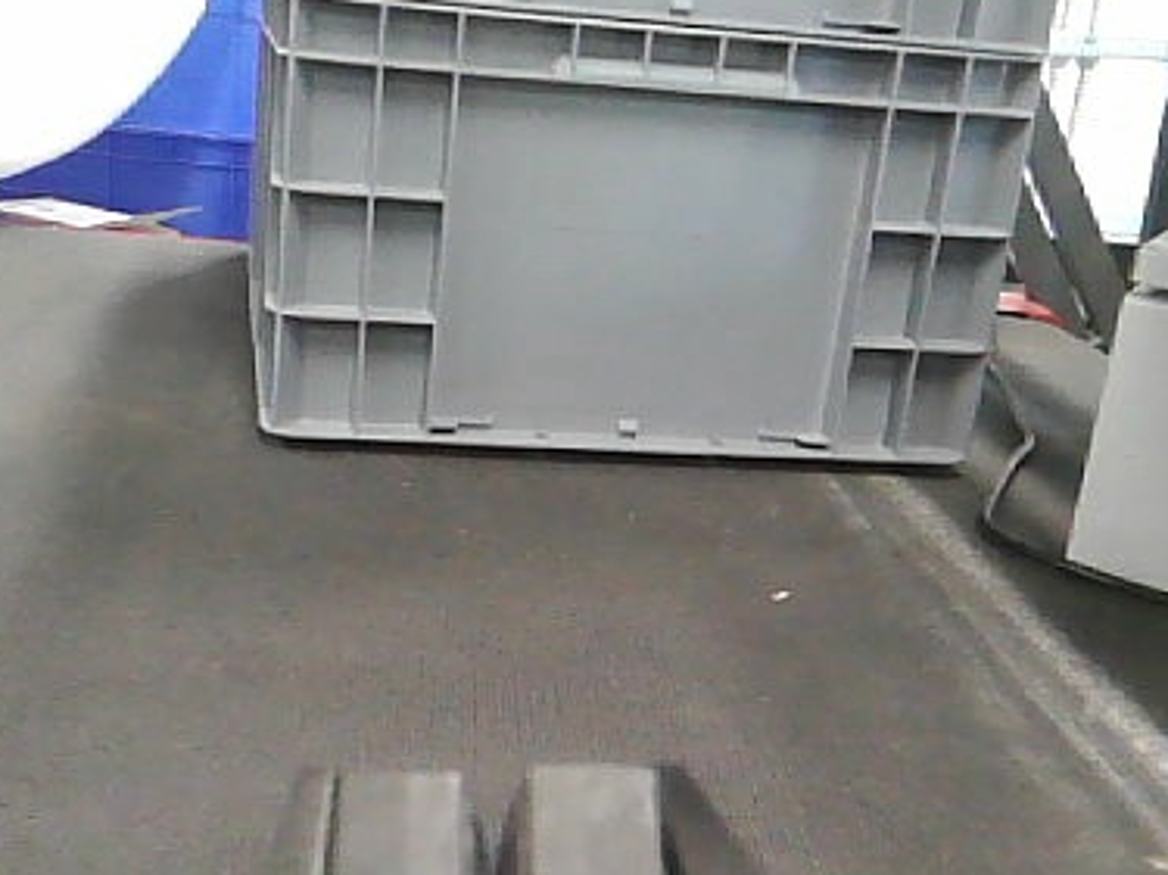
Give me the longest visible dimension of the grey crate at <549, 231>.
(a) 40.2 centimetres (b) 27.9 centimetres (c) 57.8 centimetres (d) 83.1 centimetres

a

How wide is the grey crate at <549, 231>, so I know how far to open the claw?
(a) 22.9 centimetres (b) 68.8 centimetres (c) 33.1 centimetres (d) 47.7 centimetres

a

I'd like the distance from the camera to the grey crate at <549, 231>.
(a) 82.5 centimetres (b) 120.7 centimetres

a

